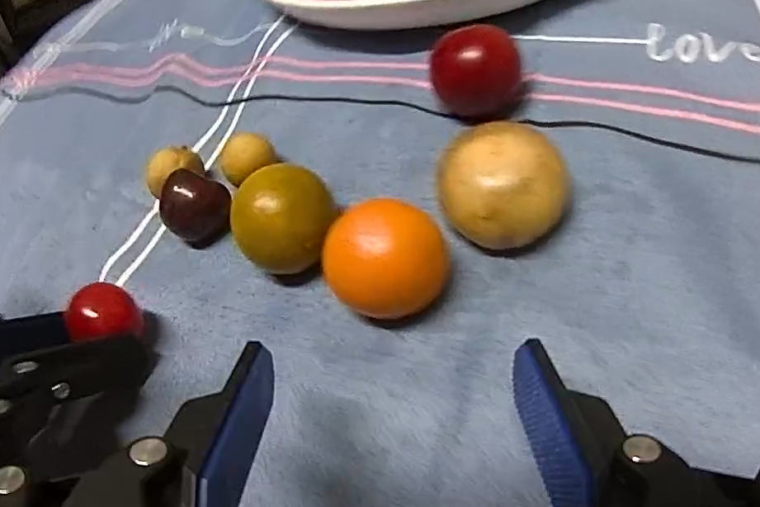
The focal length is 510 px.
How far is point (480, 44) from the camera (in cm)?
19.9
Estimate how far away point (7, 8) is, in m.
1.369
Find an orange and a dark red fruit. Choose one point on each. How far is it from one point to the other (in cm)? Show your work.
Orange: at (386, 255), depth ≈ 14.5 cm
Dark red fruit: at (474, 62), depth ≈ 19.9 cm
Gap in the image plane ≈ 8.3 cm
Depth gap = 19.9 − 14.5 = 5.4 cm
Distance = √(gap in the image plane² + depth gap²) = √(8.3² + 5.4²) = 9.9 cm
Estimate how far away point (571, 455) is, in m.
0.078
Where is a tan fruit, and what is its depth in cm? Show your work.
Location: (506, 185)
Edges: (440, 206), (564, 165)
Apparent size = √((564 − 440)² + (206 − 165)²) = 131 px
Physical size ≈ 4.3 cm
Distance = focal length × physical size ÷ apparent size = 510 × 4.3 ÷ 131 = 16.7 cm
